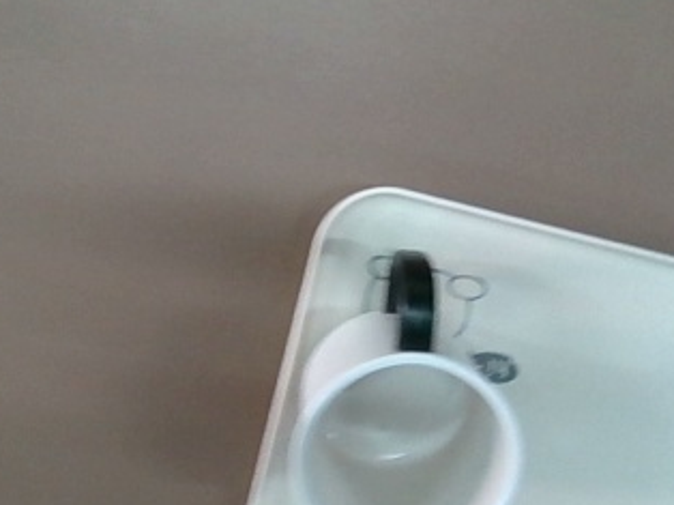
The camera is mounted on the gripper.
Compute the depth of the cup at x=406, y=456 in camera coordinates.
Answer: About 42.3cm.
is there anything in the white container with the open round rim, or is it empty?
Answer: looks empty
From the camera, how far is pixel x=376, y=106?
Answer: About 39.7cm.
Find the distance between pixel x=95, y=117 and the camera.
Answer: About 39.2cm.
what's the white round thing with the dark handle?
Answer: a mug
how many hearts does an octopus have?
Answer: three
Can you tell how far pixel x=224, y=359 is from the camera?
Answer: About 41.9cm.
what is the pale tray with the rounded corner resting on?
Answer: the tray is on a plain brownish-grey surface.
